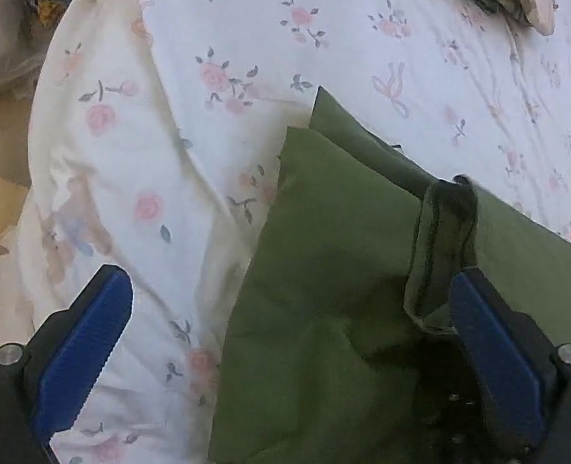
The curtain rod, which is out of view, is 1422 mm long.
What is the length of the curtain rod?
The curtain rod is 1422 mm long.

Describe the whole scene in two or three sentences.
A folded, dark green cloth item rests on a white sheet printed with pink flowers and green leaves. Two blue-padded gripper fingers reach in from the lower left and lower right, the right one overlapping the green cloth. Part of another object is visible at the top right edge.

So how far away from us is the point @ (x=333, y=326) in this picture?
about 24.1 cm

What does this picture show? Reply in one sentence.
A piece of dark green fabric lies crumpled on a white sheet with a pink floral print, with two blue gripper fingers at the lower edges.

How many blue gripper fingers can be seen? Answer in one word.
Two

